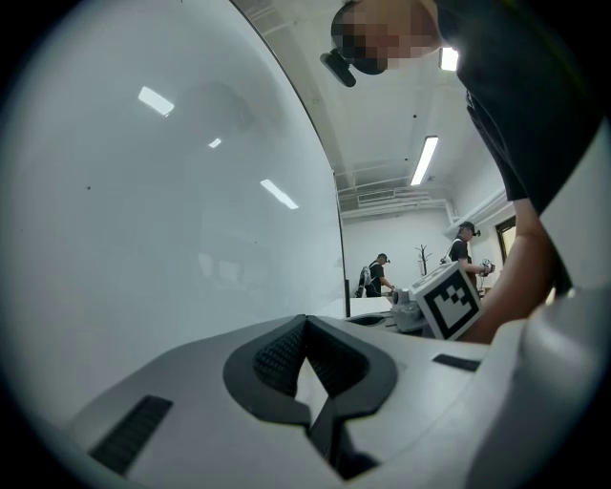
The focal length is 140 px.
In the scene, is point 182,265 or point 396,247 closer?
point 182,265

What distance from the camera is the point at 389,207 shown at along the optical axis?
315.3 cm

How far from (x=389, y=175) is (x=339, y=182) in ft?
4.021

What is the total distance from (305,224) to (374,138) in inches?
110.83

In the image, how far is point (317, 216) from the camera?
387mm

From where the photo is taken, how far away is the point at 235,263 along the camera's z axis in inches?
5.17

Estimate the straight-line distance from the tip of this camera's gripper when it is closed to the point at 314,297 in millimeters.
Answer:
212

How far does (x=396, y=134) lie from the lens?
74.72 inches

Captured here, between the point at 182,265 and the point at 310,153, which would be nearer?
the point at 182,265

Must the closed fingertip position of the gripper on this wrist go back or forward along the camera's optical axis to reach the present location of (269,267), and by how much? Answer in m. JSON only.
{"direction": "forward", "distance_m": 0.072}

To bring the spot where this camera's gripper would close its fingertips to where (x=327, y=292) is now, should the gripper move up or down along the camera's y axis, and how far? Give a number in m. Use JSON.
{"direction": "down", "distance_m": 0.087}

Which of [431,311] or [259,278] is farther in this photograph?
[259,278]

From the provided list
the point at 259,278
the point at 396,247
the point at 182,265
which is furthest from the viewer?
the point at 396,247

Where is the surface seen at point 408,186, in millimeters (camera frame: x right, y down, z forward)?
(2475, -1391, 2919)

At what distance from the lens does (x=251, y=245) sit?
0.155 meters

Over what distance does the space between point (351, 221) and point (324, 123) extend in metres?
2.604

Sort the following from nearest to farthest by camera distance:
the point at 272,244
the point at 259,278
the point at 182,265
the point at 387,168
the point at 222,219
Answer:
the point at 182,265
the point at 222,219
the point at 259,278
the point at 272,244
the point at 387,168

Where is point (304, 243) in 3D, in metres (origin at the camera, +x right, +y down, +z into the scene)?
(-0.003, -0.002, 0.290)

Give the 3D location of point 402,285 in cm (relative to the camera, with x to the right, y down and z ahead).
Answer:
(229.4, 97.2, 297.8)

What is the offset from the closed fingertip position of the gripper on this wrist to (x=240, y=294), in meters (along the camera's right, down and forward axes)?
(-0.073, -0.003, 0.022)

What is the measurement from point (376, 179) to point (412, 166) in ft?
2.886

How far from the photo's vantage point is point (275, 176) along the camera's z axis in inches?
8.36

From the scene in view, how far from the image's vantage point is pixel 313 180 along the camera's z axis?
0.390m

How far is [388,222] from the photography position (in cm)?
350.2

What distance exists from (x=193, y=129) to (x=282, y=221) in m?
0.162

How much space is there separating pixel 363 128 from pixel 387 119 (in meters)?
0.420

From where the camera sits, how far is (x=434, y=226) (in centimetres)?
294.7
